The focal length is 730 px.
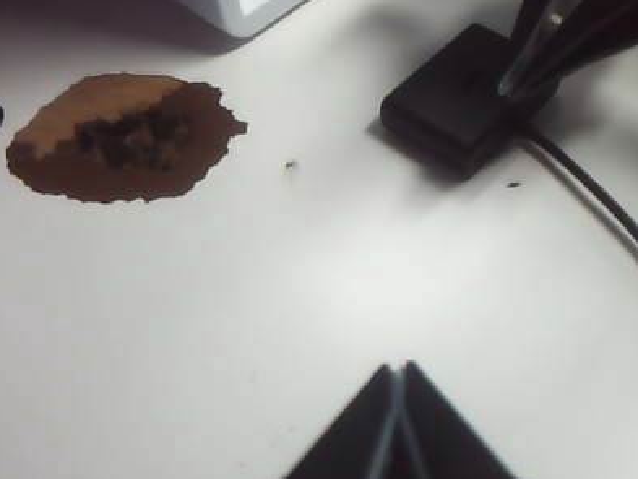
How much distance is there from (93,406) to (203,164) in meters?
0.109

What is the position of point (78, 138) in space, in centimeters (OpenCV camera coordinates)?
(-10.6, -4.5, 34.0)

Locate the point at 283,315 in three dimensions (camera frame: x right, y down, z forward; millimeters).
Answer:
(-13, 28, 276)

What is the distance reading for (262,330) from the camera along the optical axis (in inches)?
10.80

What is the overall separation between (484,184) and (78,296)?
0.541 ft

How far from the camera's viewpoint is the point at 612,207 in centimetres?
27.7

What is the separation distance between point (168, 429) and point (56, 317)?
67 millimetres

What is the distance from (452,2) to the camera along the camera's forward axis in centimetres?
37.3

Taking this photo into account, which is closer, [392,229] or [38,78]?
[392,229]

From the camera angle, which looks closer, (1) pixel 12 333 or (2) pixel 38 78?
(1) pixel 12 333

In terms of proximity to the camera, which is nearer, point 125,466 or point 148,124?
point 125,466

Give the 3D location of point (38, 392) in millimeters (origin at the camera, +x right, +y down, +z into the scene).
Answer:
(-97, 53, 274)

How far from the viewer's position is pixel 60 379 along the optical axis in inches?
10.84

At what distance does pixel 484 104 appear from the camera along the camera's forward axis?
0.297 metres

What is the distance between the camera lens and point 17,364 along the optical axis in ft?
0.921

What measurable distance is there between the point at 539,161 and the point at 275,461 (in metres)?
0.159

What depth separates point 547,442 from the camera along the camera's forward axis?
23.6cm

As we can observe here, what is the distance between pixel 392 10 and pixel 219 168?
0.129m

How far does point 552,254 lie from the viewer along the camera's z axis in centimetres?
27.6

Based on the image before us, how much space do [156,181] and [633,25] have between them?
0.667ft

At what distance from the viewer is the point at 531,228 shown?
28.4cm
